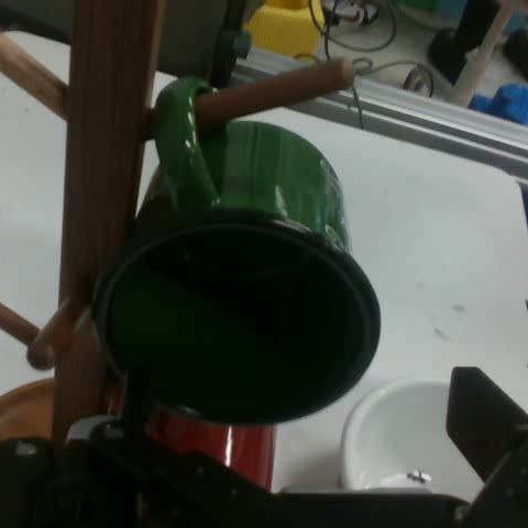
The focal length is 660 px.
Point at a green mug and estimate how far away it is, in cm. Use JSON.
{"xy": [235, 303], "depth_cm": 27.0}
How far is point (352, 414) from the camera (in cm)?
39.9
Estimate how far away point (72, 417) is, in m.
0.308
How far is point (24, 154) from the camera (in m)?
0.633
